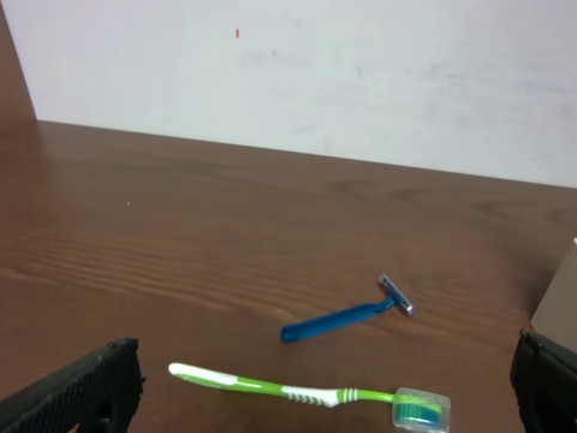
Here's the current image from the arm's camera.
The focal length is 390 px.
**Question:** How much greater is the camera distance to the point at (231, 58) than to the blue razor at (345, 315) (cm)? Number only.
**Answer:** 24.9

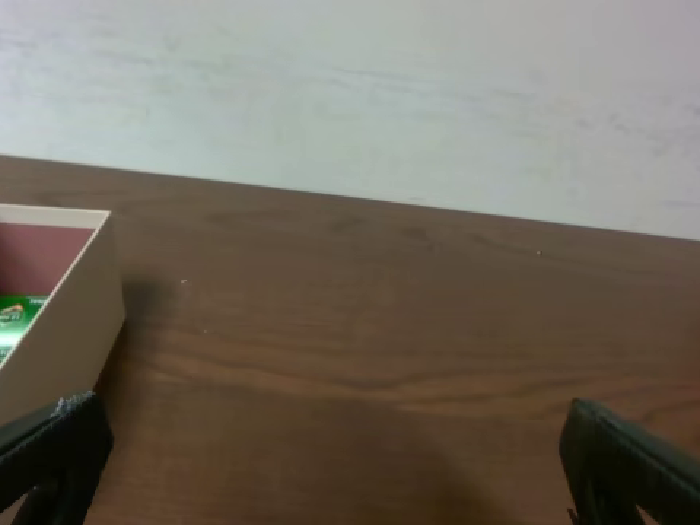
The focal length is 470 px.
**Question:** How much greater is the camera distance to the point at (359, 248) than to the point at (556, 493) (cm)? Number only.
**Answer:** 22.1

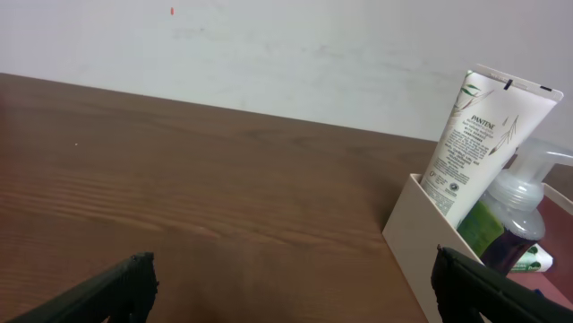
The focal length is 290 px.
**Question:** How much greater is the camera distance to the point at (311, 62) than to the point at (433, 261) (cm)? Number only.
**Answer:** 29.1

